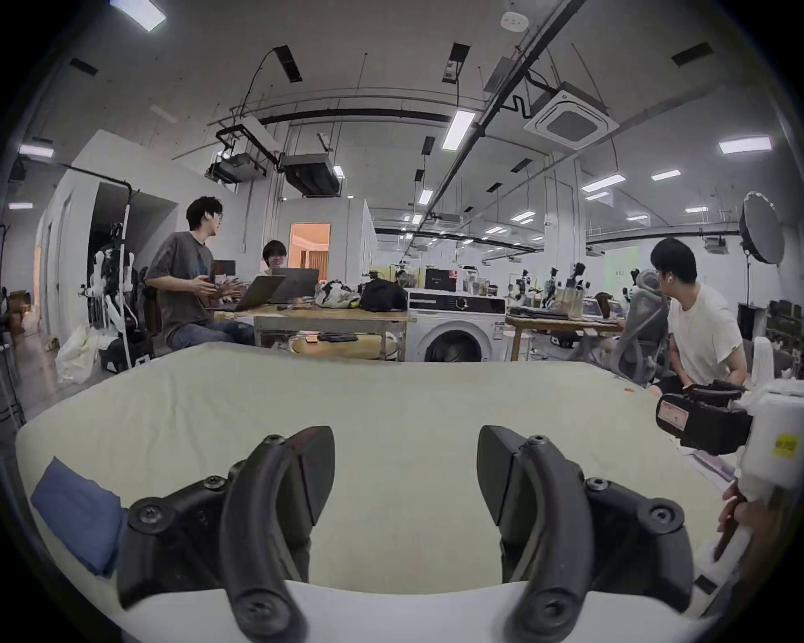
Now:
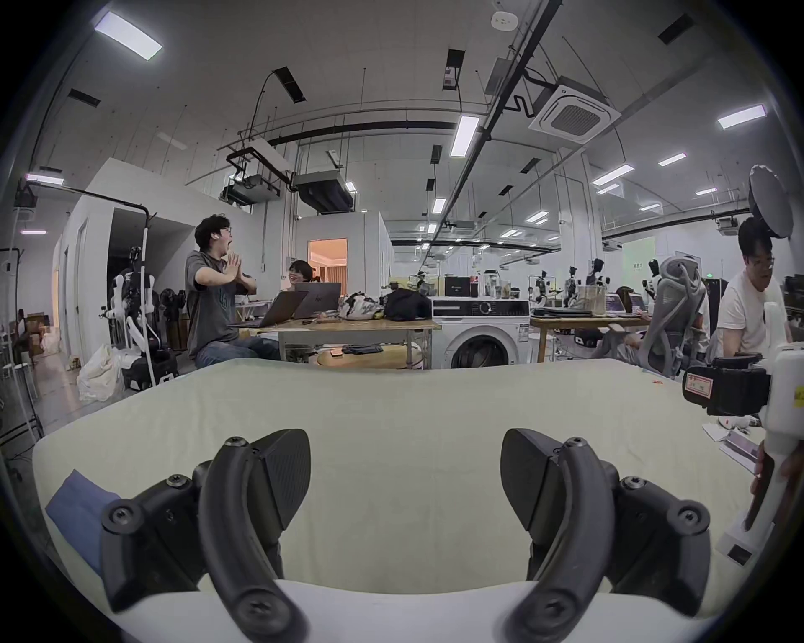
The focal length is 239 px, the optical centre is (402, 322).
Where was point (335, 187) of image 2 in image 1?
[322, 171]
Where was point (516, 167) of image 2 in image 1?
[507, 166]
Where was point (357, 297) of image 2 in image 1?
[334, 284]
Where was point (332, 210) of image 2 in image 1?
[318, 194]
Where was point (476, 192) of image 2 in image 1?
[464, 187]
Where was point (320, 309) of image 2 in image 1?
[296, 294]
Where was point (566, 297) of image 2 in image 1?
[545, 297]
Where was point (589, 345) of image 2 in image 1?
[565, 346]
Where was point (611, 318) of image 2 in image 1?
[586, 322]
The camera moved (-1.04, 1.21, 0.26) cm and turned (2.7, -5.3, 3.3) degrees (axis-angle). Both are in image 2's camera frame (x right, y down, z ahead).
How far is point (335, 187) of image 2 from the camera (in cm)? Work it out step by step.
Match in image 1: (322, 171)
Lens distortion: too large to triangulate
Depth by eye ≈ 454.6 cm
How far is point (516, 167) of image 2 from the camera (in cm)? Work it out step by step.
Match in image 1: (507, 166)
Lens distortion: too large to triangulate
Depth by eye ≈ 614.1 cm
